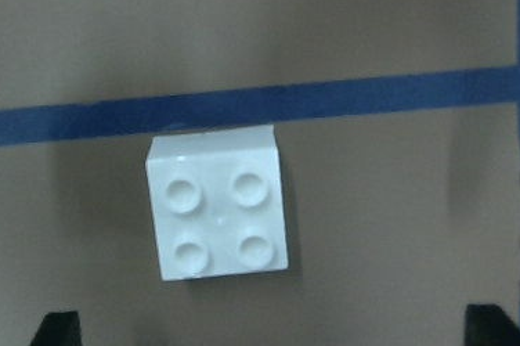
(1) The white block is to the right of the end effector, true? Return a boolean.
Solution: false
(2) up/down in my cam frame to face the white block
Solution: up
